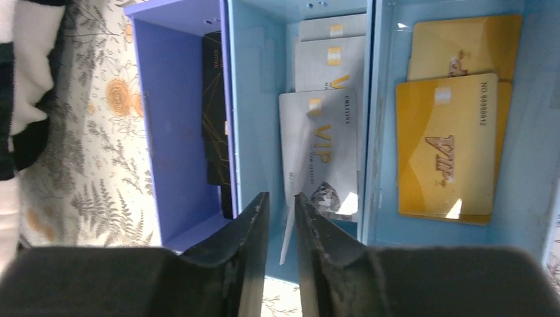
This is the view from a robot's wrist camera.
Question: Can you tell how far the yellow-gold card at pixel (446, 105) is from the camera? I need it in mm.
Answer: about 171 millimetres

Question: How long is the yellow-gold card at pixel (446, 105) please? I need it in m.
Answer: about 0.088 metres

